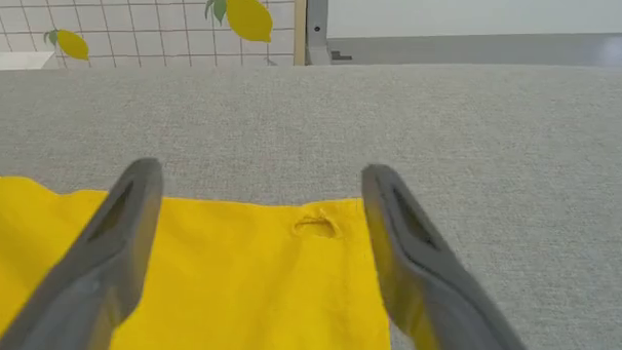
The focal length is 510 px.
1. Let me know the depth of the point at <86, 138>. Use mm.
311mm
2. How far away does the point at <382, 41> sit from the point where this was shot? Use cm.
112.4cm
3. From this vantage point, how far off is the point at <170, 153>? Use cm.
30.0cm
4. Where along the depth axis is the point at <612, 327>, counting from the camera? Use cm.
23.1cm
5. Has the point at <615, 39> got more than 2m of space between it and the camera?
No
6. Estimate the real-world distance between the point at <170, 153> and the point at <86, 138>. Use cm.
6.1cm
